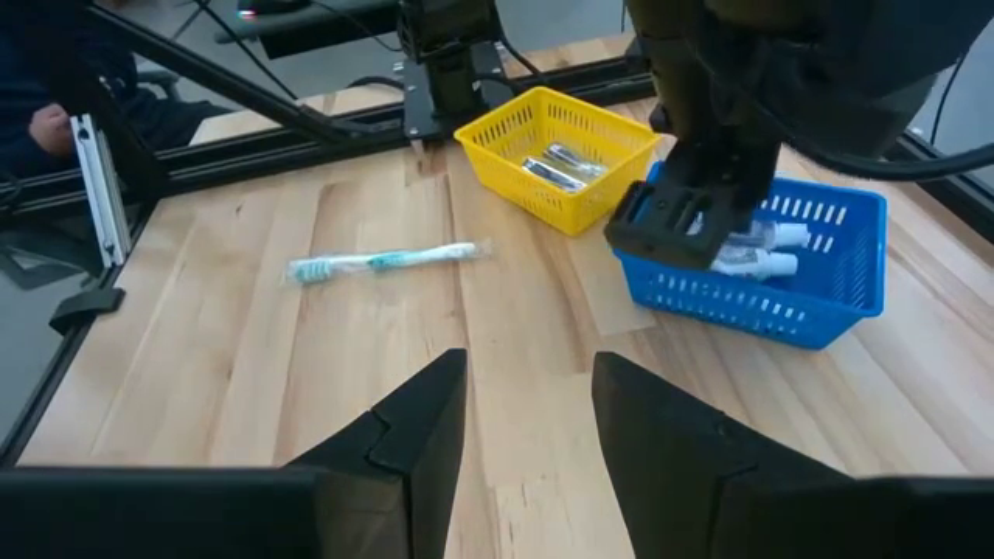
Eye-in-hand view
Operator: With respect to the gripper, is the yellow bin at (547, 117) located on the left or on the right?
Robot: right
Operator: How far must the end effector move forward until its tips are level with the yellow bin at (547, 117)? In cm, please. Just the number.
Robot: 43.2
